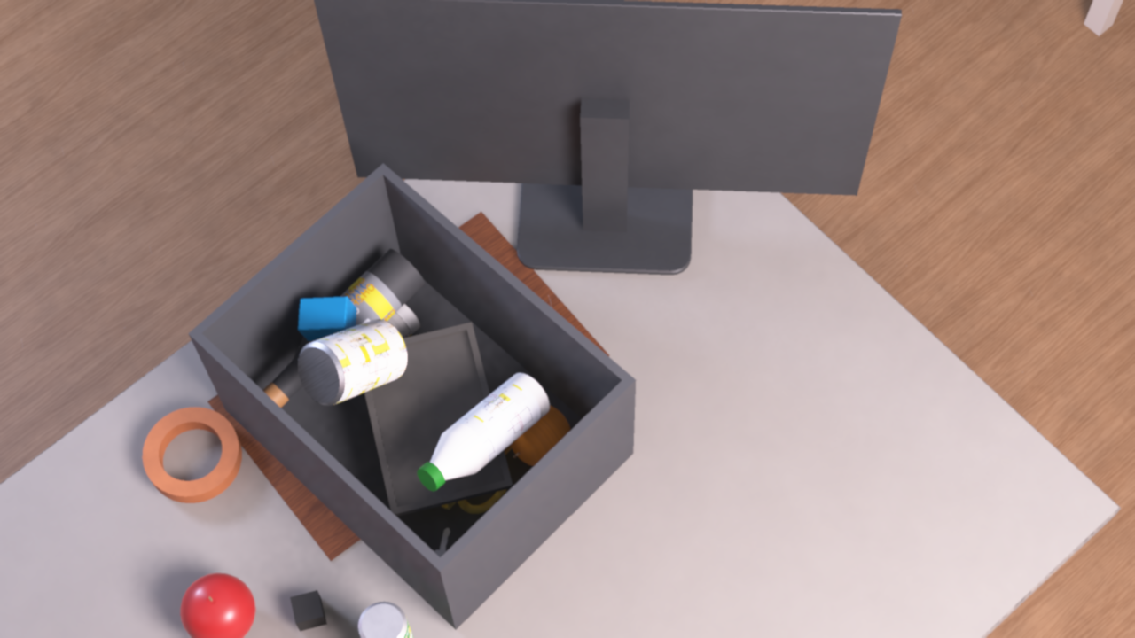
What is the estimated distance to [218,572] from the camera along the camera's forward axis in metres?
2.091

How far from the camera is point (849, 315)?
227.6 cm

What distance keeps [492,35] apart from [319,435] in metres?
0.548

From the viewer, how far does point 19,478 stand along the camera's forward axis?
2.204 metres

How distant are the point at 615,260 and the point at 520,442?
1.027 ft

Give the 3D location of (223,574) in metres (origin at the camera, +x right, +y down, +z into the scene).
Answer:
(-0.392, 0.291, 2.084)

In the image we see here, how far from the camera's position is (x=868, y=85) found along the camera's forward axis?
2035mm

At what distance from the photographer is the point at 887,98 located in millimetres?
3116

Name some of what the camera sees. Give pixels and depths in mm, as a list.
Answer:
- monitor [610,109]: 2082 mm
- can [352,361]: 2042 mm

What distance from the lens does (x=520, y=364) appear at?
225.0 centimetres

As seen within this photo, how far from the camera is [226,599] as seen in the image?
2.055 m

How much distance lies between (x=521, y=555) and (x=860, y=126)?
63.0 centimetres

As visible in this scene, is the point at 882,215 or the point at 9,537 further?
the point at 882,215

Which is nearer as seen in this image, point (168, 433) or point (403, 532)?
point (403, 532)

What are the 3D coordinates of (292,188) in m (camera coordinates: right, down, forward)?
(-0.460, -0.219, 3.063)

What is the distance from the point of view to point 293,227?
3.031 metres

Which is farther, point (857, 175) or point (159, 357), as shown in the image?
point (159, 357)

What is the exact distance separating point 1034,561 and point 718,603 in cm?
37.2
